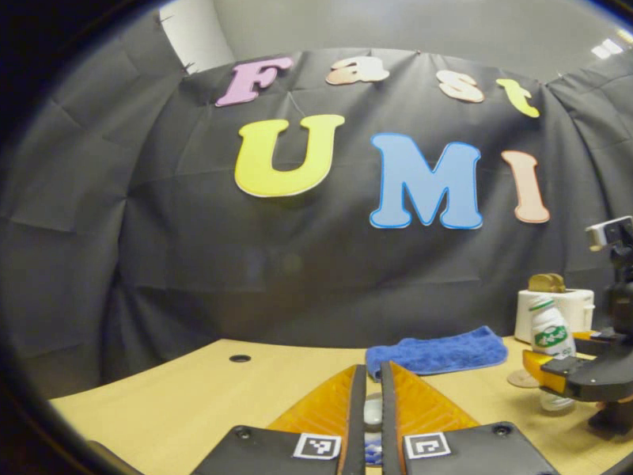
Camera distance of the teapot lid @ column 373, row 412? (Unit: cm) Looks like 6.7 cm.
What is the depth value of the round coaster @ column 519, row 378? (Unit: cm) I'd estimate 28.9 cm.
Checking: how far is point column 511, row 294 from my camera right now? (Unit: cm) Point column 511, row 294 sits about 58.5 cm away.
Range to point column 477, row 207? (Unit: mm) The depth is 648 mm.
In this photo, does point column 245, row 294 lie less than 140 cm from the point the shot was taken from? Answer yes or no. Yes.
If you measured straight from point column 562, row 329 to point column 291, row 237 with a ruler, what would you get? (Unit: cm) Around 64.8 cm, point to point.
